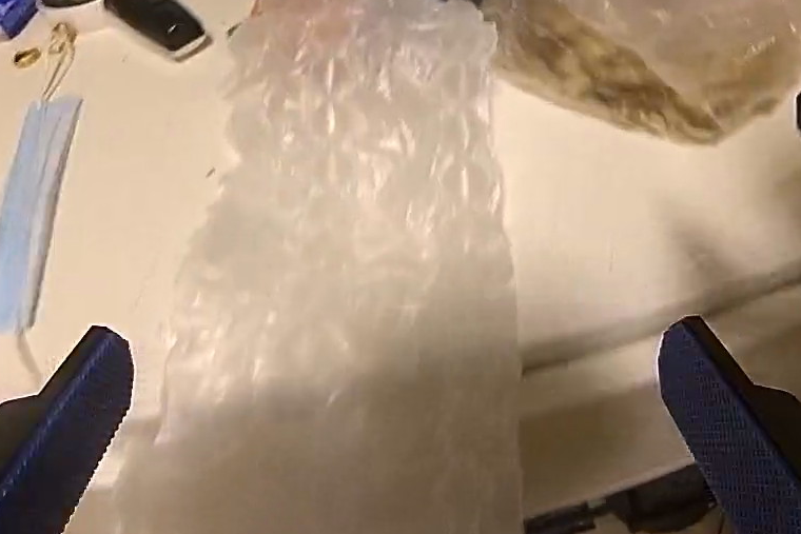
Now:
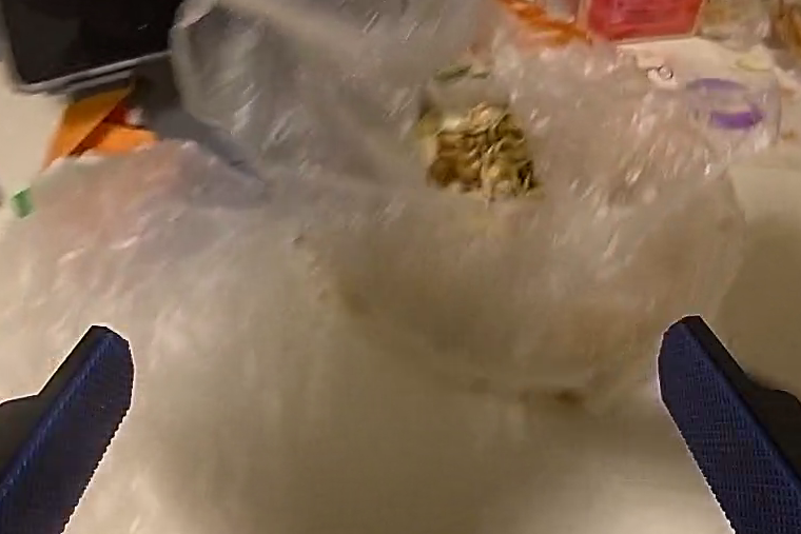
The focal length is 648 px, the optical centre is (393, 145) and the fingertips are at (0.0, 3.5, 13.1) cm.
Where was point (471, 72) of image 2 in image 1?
out of view
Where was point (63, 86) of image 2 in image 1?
out of view
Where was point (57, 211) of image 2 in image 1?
[288, 7]
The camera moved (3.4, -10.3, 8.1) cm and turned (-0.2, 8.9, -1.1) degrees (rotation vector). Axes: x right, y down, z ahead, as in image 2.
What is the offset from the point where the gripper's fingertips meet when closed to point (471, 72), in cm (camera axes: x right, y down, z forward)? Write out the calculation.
Match in image 1: out of view, so can't triangulate
Estimated depth ≈ 26.5 cm
Right of the camera = (x − centre x) × depth / focal length = (471 − 393) × 26.5 / 648 = 3.2 cm
Down from the camera = (y − centre y) × depth / focal length = (72 − 145) × 26.5 / 648 = -3.0 cm
Offset = (right, down, depth) − fingertips = (3.2, -3.0, 26.5) − (0.0, 3.5, 13.1) = (3.2, -6.5, 13.4) cm
Between the fingers? no
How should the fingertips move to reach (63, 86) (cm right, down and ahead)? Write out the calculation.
Match in image 1: out of view, so can't triangulate
Estimated depth ≈ 27.3 cm
Right of the camera ≈ -15.4 cm
Down from the camera ≈ -2.7 cm
Offset = (right, down, depth) − fingertips = (-15.4, -2.7, 27.3) − (0.0, 3.5, 13.1) = (-15.4, -6.2, 14.2) cm
Between the fingers? no
